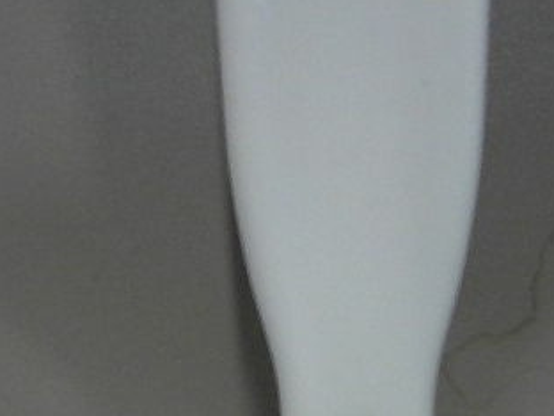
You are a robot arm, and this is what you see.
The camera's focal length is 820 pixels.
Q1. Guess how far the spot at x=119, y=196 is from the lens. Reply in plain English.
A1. It's about 19.6 cm away.

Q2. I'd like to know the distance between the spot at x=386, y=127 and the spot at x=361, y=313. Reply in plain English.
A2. About 2.9 cm apart.

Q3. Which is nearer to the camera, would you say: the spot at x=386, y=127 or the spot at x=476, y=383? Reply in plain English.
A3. The nearer one is the spot at x=386, y=127.

